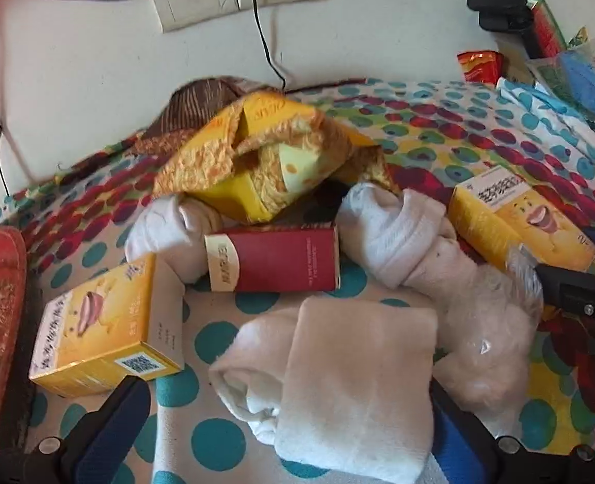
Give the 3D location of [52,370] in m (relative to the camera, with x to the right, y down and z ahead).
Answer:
(-0.115, 0.056, 0.106)

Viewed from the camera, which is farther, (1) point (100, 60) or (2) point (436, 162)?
(1) point (100, 60)

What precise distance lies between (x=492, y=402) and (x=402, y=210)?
9.3 centimetres

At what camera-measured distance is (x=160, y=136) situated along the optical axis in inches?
9.38

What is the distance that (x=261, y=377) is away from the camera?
92mm

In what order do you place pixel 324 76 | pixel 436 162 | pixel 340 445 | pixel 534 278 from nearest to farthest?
pixel 340 445 < pixel 534 278 < pixel 436 162 < pixel 324 76

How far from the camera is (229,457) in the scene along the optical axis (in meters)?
0.107

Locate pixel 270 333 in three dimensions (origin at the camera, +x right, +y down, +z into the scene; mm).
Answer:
(-9, 29, 99)

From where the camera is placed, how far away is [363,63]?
34.1 centimetres

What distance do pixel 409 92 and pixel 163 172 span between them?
0.976 ft

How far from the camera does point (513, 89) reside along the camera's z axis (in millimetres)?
284

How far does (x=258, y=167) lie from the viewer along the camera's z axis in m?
0.129

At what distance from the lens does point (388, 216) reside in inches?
5.67

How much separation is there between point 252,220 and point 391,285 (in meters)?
0.076

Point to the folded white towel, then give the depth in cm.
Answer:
(336, 386), 8.5 cm

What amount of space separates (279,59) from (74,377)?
1.168ft

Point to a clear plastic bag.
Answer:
(486, 340)

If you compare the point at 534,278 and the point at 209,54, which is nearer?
the point at 534,278

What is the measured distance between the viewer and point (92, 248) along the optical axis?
21.4 centimetres
